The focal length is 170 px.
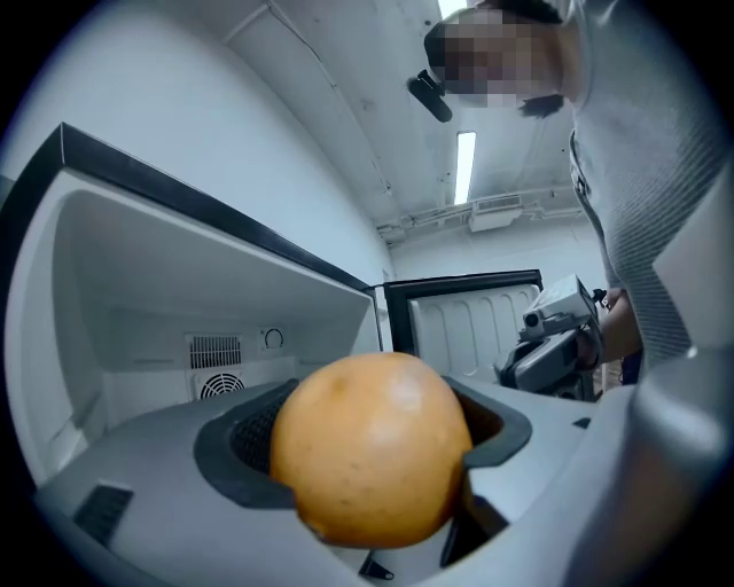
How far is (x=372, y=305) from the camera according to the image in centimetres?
32.9

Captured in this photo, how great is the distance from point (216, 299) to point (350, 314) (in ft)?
0.740

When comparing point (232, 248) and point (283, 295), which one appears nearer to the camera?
point (232, 248)

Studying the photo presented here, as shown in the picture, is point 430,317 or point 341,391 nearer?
point 341,391

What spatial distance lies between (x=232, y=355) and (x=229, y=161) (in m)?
0.955

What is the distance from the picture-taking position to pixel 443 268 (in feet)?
10.500

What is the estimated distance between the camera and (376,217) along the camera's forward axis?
2.764 meters

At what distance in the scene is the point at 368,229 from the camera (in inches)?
99.73

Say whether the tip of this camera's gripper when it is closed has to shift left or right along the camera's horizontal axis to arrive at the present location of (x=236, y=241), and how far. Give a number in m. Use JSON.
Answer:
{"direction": "left", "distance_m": 0.096}

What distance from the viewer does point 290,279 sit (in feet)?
0.538

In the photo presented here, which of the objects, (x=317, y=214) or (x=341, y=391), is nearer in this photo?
(x=341, y=391)

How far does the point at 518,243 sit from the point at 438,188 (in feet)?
6.551

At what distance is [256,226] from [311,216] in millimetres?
1271

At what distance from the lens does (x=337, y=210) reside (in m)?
1.655

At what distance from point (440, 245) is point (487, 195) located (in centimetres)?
131.6

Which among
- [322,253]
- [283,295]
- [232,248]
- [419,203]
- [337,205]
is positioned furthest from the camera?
[419,203]

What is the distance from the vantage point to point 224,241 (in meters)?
0.089

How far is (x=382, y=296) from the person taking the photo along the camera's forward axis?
13.39 inches

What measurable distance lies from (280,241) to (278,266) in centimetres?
2.2

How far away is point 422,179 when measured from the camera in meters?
2.242

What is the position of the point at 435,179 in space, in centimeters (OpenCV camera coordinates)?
(101.5, -175.0, 224.7)

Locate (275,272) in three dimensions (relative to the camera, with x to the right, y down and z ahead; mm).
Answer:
(-82, -20, 142)

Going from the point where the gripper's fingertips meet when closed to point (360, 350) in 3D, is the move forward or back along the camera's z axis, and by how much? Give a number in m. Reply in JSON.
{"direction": "forward", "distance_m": 0.210}

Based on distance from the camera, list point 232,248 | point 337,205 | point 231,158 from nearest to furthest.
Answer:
point 232,248
point 231,158
point 337,205

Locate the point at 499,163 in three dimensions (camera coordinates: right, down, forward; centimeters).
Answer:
(200.2, -200.8, 188.1)

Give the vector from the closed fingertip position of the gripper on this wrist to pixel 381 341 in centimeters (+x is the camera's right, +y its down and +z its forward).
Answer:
(1.7, 3.5, 20.9)

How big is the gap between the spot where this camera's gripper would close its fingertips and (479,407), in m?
0.064
